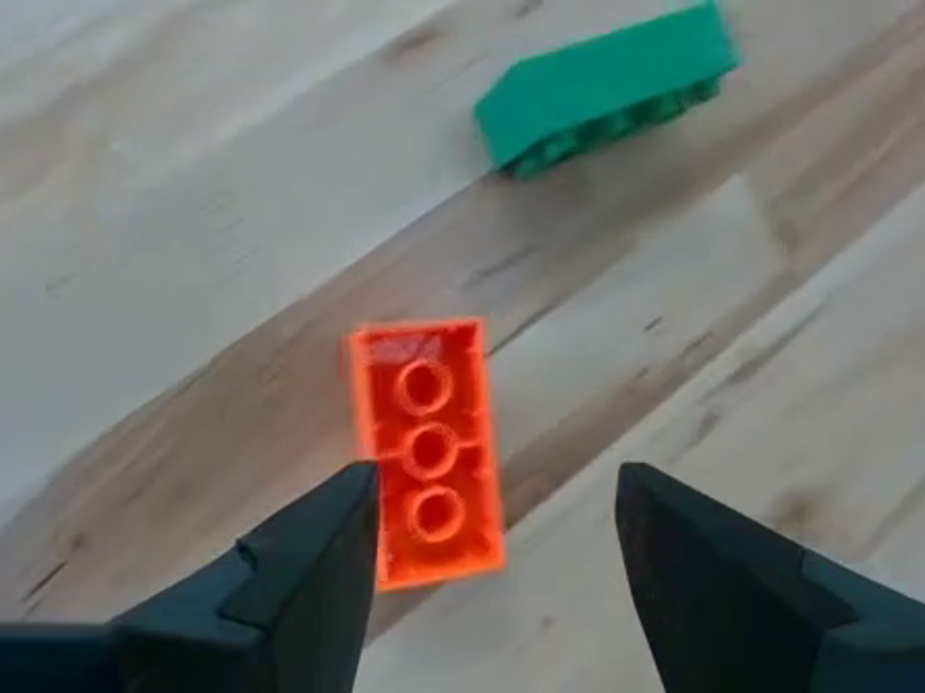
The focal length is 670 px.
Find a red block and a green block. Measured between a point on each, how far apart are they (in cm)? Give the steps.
Red block: pixel (428, 451), depth ≈ 17.1 cm
Green block: pixel (606, 88), depth ≈ 17.0 cm
Offset across the image ≈ 10.3 cm
Depth offset = 17.1 − 17.0 = 0.1 cm
Distance = √(offset across the image² + depth offset²) = √(10.3² + 0.1²) = 10.3 cm
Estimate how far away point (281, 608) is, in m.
0.061
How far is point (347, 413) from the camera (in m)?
0.187
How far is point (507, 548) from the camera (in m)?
0.201
